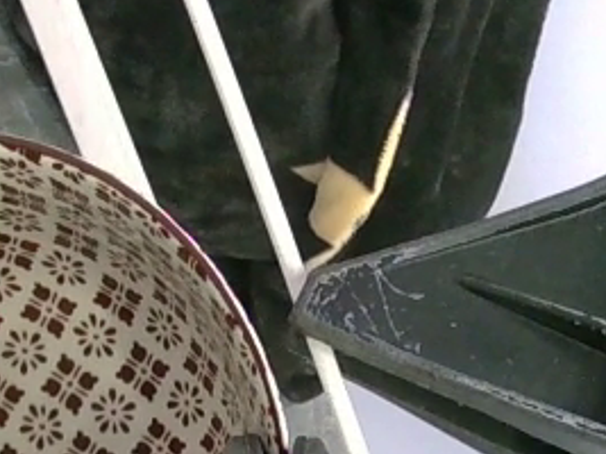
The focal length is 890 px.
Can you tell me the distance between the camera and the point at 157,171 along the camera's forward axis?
0.40m

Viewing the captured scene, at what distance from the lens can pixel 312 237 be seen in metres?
0.40

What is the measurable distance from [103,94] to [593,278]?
0.12 m

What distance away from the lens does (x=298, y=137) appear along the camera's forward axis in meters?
0.38

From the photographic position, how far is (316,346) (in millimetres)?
208

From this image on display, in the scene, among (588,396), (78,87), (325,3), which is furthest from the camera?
(325,3)

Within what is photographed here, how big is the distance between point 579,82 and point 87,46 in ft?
1.36

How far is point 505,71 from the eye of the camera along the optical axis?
453mm

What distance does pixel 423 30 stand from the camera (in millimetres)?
379

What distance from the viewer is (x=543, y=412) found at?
0.18m

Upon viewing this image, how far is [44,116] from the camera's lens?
40.2 centimetres

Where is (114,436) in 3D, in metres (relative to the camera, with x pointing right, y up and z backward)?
(-0.038, -0.042, -0.173)

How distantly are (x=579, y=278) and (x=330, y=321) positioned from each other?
0.178 ft

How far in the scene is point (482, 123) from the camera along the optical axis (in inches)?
17.71

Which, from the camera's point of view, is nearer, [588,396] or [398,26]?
[588,396]

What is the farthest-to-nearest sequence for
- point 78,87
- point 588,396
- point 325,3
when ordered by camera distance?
point 325,3, point 78,87, point 588,396

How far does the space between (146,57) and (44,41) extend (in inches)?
5.25

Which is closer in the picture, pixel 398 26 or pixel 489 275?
pixel 489 275

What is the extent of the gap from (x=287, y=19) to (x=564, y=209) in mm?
194

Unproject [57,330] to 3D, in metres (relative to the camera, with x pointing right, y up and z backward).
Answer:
(-0.048, -0.021, -0.173)

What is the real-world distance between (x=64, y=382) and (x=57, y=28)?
0.10 m

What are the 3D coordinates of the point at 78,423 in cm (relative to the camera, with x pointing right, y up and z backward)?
(-4.5, -4.0, -17.4)
